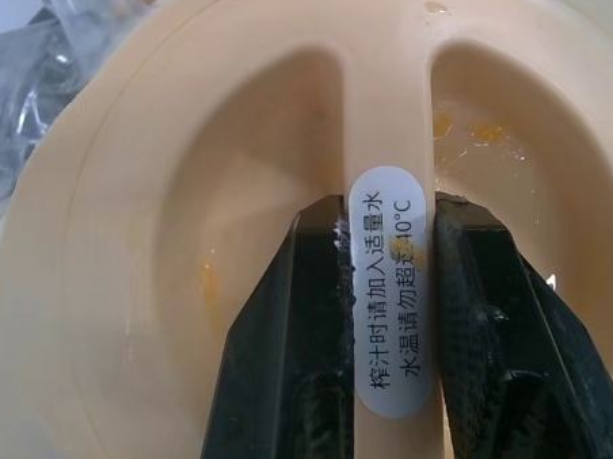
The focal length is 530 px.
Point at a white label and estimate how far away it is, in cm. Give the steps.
Position in the image: (385, 201)
Endpoints: (385, 166), (396, 417)
Apparent size = sqrt((396 - 385)**2 + (417 - 166)**2) = 251 px
Physical size ~ 4.0 cm
Depth = focal length * physical size / apparent size = 530 * 4.0 / 251 = 8.4 cm
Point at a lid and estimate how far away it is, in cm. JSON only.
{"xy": [440, 53], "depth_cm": 10.2}
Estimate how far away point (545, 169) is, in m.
0.112
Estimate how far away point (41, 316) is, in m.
0.092
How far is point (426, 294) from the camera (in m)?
0.085
